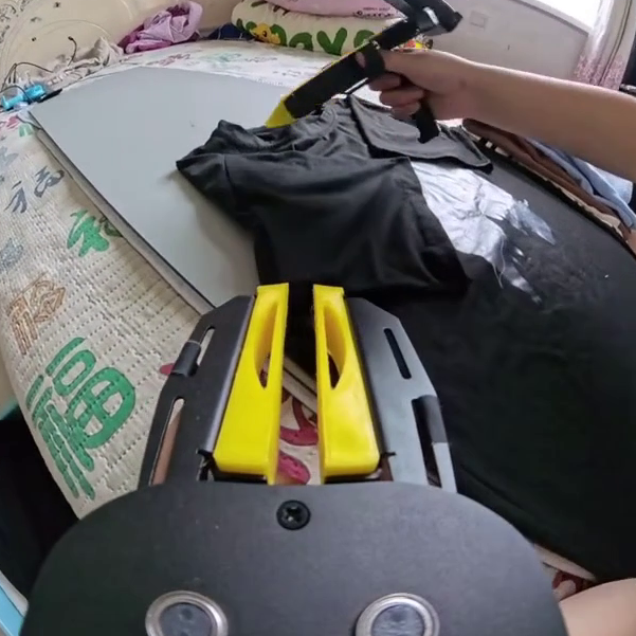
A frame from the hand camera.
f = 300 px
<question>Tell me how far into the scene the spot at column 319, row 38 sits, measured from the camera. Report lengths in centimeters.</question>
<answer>88.8</answer>
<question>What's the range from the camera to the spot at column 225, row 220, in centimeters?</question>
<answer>23.8</answer>
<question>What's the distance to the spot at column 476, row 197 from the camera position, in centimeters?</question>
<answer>30.1</answer>
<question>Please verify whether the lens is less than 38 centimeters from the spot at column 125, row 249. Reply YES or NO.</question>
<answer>YES</answer>
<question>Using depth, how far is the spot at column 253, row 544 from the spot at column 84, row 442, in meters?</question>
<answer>0.168</answer>
